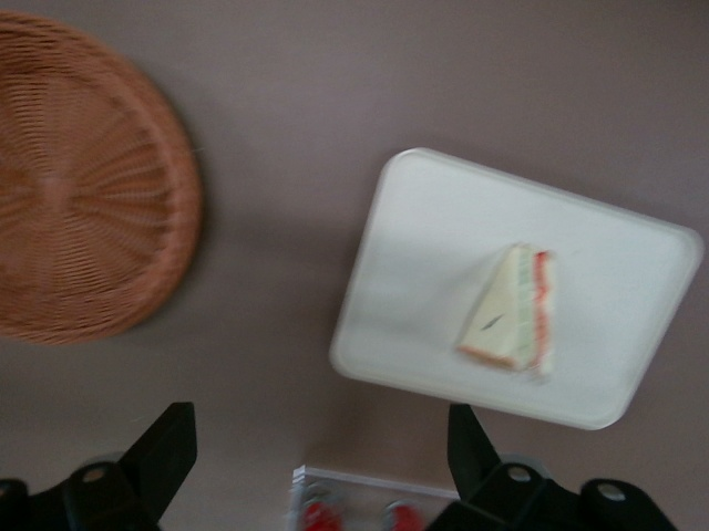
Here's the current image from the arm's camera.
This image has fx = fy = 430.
depth of the tray at pixel (422, 220)	46.3 cm
distance camera to the point at (115, 237)	43.9 cm
the point at (569, 38) observed depth	42.4 cm
